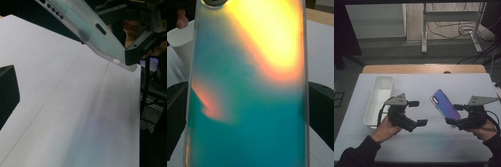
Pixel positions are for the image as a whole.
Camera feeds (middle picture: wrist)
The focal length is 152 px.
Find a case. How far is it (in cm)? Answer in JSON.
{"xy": [248, 86], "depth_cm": 8.1}
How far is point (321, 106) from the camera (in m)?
0.075
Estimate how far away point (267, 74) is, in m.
0.080
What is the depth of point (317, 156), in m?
0.206
